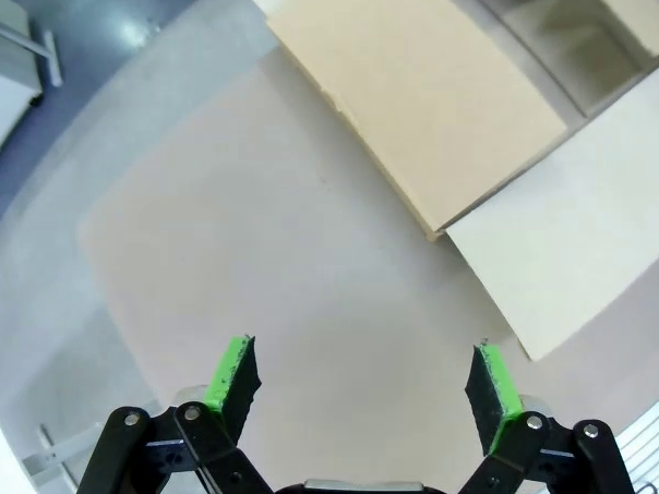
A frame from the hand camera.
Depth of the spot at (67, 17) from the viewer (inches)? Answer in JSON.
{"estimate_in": 65.2}
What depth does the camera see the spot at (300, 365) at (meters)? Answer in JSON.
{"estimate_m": 0.406}
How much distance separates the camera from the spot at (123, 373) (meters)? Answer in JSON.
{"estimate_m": 1.479}
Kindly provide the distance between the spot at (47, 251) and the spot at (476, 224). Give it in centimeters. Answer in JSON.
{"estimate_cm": 197.8}
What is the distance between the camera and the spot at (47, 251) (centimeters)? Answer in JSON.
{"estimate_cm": 158.7}
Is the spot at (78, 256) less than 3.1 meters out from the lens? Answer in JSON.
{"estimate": true}
